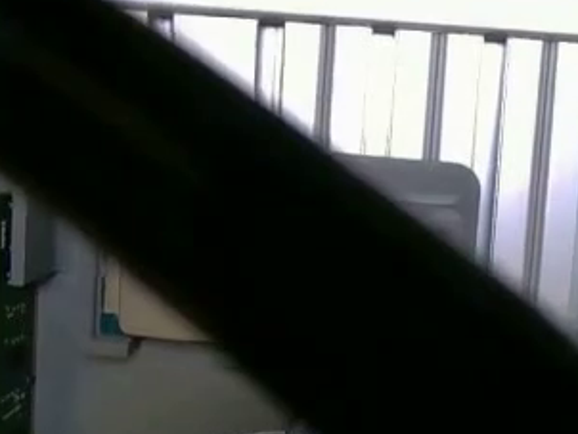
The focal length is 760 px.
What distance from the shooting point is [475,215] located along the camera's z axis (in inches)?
10.36

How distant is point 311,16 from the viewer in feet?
0.877

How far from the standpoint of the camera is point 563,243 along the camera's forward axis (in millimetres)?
265

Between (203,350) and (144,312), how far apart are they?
27 mm

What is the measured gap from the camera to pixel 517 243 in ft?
0.878

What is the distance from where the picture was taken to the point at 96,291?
0.887 ft

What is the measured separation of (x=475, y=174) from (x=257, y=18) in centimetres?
9.6

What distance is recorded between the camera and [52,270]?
0.897 ft

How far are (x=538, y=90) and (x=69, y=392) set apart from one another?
19.9cm

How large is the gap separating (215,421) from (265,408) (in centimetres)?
1.8

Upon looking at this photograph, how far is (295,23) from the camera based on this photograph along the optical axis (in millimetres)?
269

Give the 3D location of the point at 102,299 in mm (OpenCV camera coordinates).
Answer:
(-62, 28, 268)

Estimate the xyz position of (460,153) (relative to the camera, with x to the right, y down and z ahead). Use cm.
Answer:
(6.2, -2.3, 26.6)

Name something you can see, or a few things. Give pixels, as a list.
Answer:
- thick black cable [274,280]

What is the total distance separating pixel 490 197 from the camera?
0.267 meters
